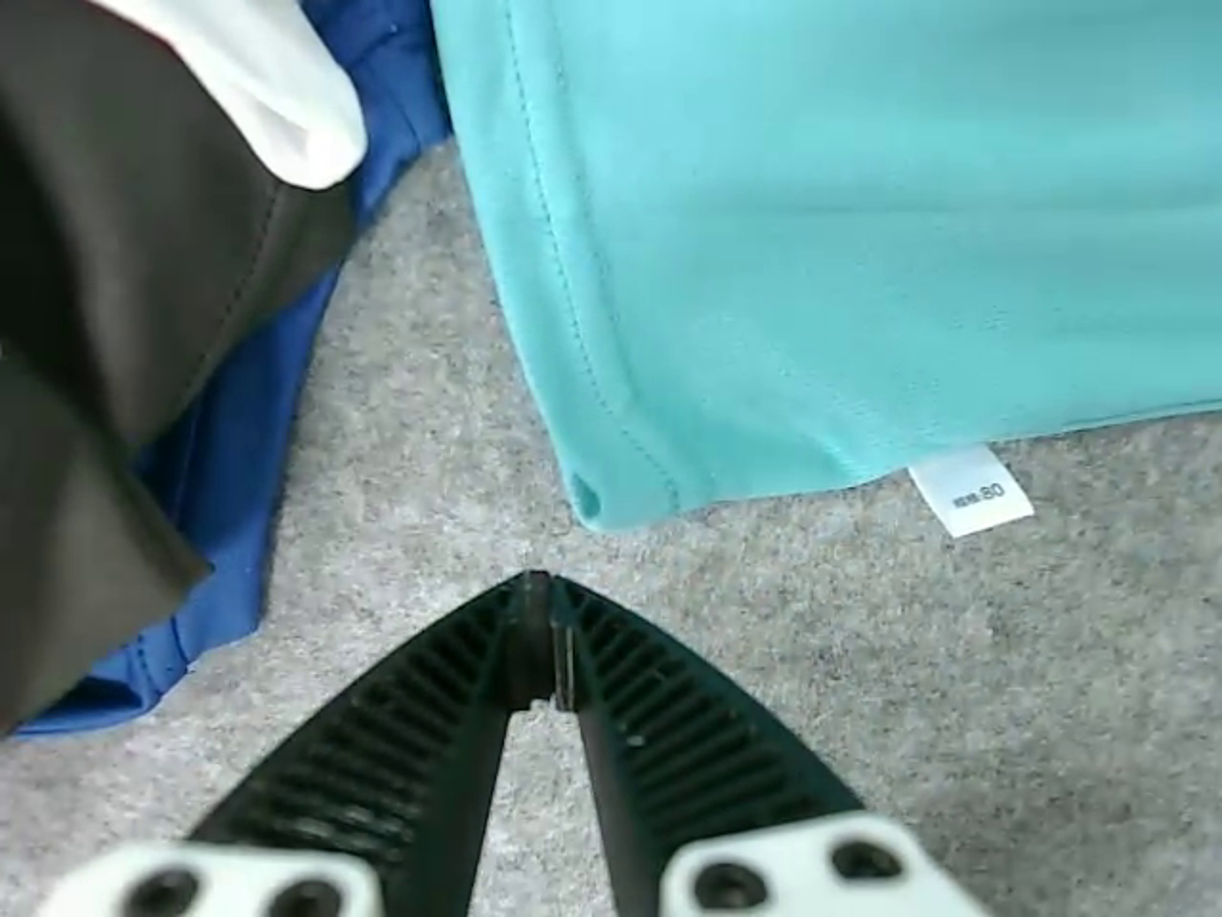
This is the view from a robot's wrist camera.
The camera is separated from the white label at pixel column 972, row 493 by 17.2 cm.
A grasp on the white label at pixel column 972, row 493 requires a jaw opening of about 1.7 cm.
